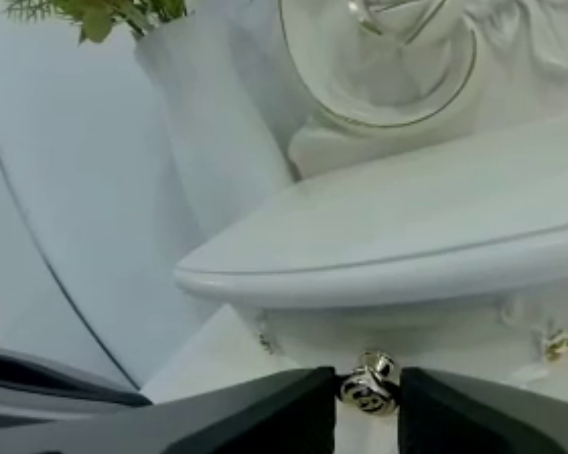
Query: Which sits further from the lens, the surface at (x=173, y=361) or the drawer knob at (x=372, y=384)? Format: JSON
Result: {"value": "surface at (x=173, y=361)"}
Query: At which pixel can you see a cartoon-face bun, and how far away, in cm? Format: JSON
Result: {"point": null, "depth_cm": null}
